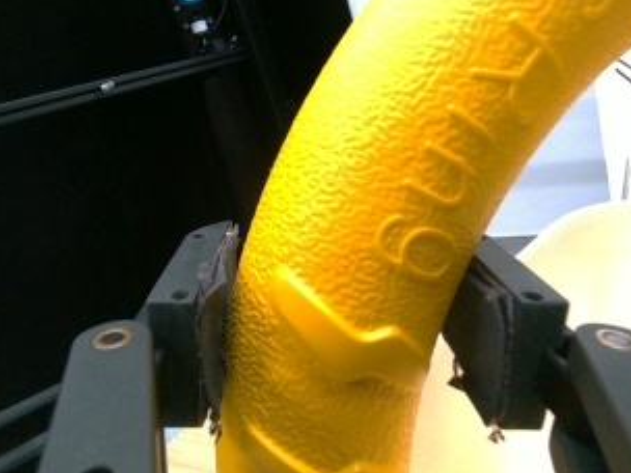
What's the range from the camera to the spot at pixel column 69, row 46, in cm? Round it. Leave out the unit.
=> 100
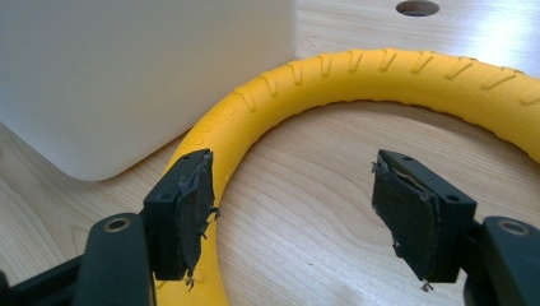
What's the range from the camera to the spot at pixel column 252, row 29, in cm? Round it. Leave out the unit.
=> 23
